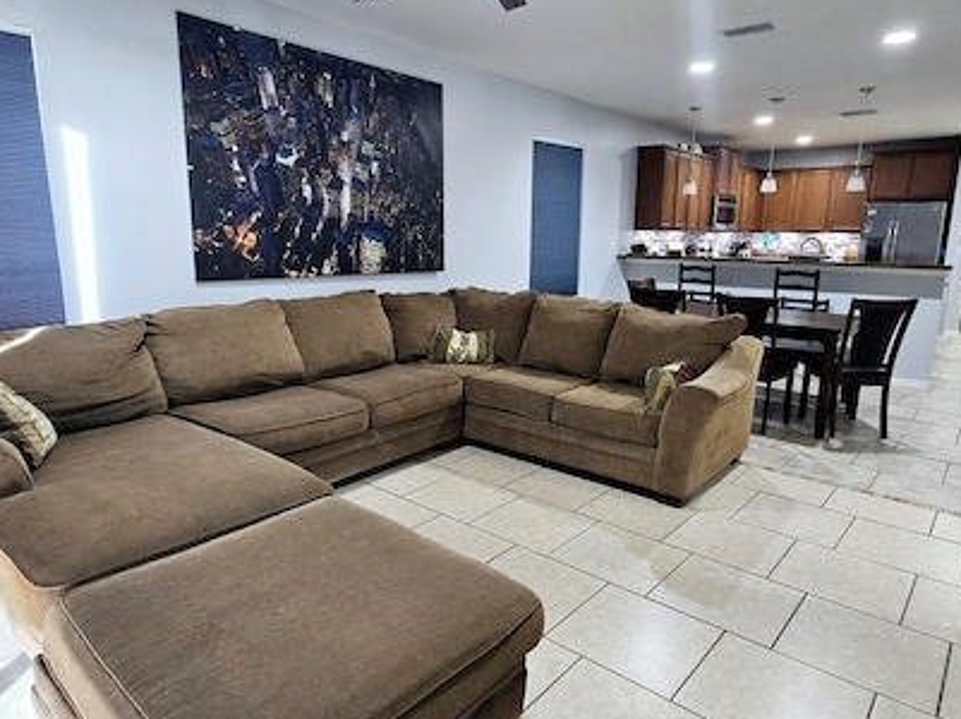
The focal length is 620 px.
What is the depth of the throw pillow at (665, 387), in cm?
315.0
